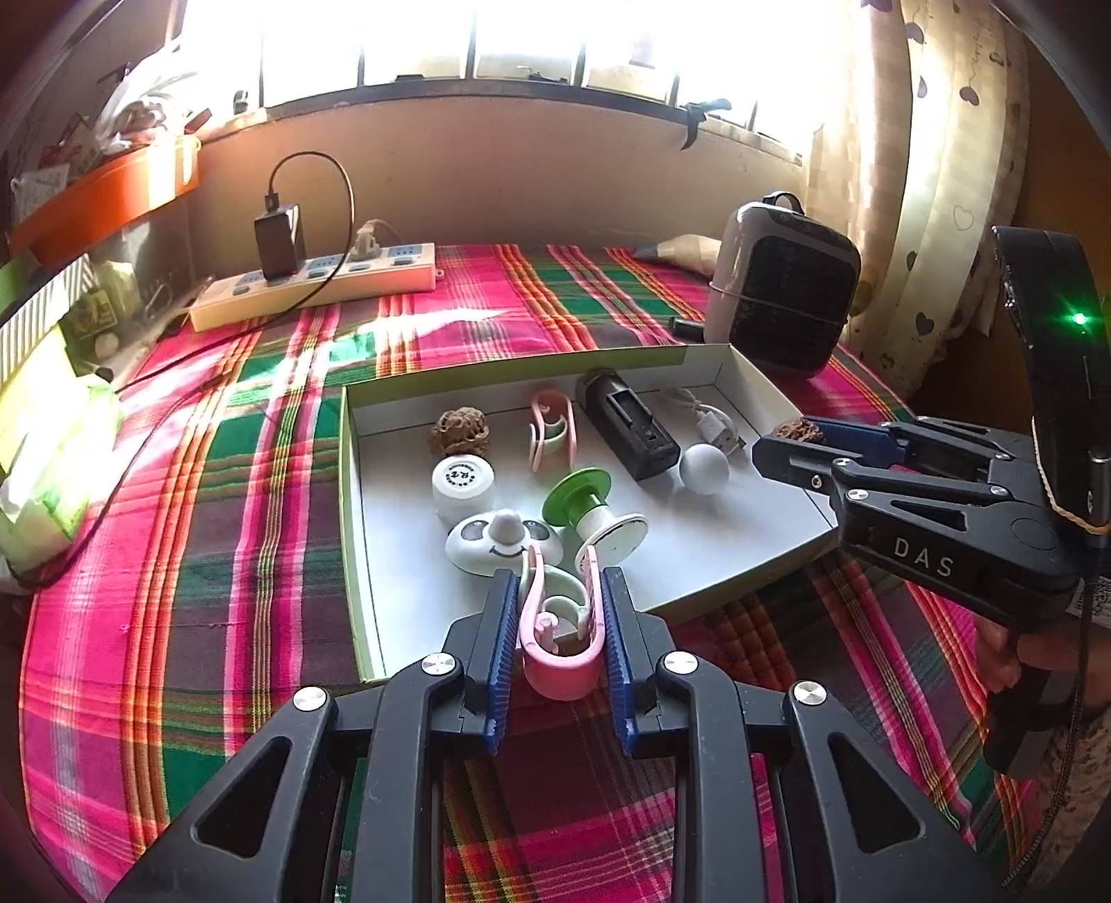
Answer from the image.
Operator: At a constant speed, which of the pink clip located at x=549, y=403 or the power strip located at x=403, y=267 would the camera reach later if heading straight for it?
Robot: The power strip
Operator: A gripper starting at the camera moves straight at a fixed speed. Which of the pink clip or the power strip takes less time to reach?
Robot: The pink clip
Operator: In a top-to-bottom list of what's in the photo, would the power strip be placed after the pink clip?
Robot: No
